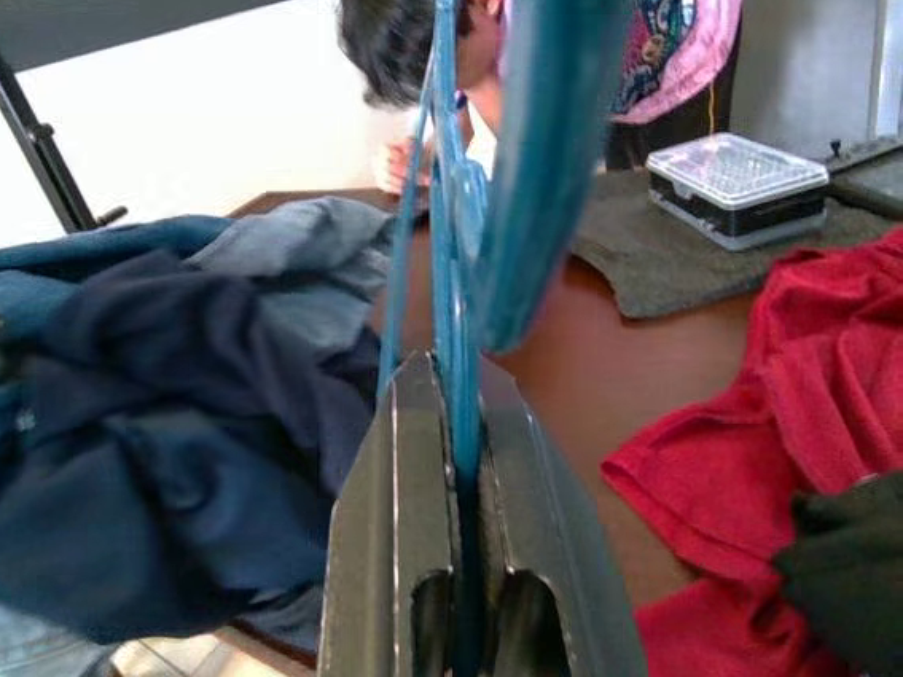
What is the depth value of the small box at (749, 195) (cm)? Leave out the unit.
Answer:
50.8
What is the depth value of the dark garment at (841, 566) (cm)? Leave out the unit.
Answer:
22.2
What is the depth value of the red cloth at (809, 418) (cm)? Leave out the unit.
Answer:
31.4
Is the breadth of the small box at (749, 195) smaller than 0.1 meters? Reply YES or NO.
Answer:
NO
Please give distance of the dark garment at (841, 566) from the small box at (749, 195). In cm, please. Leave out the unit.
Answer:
35.4
